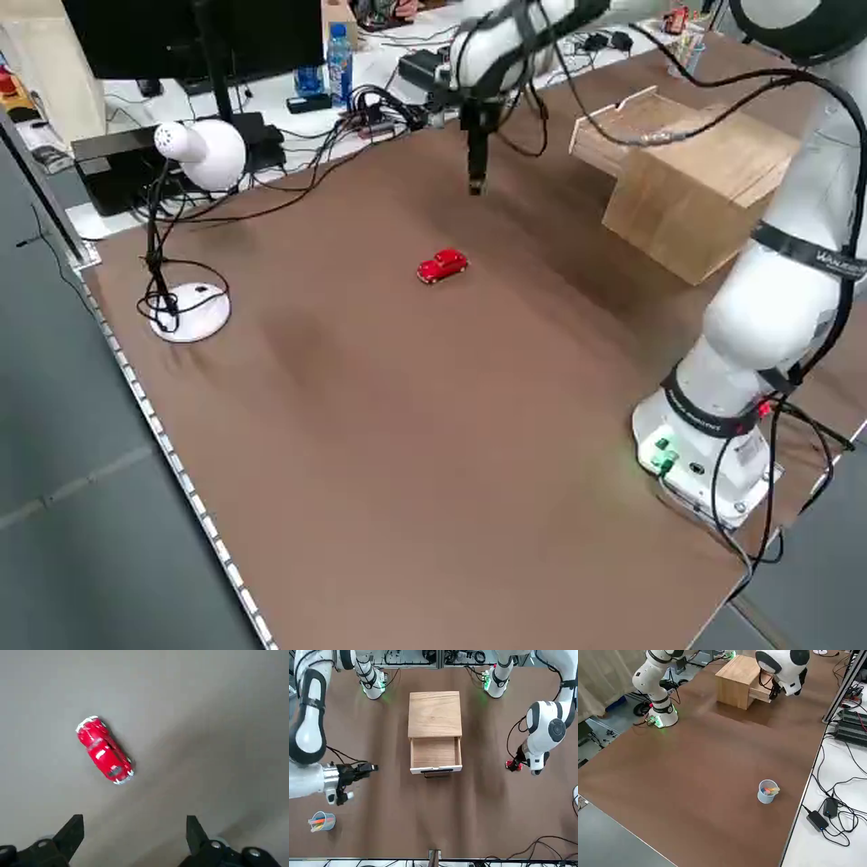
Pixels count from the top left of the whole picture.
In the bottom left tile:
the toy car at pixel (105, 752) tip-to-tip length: 4.5 in
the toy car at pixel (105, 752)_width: 1.7 in
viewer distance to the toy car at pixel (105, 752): 10.3 in
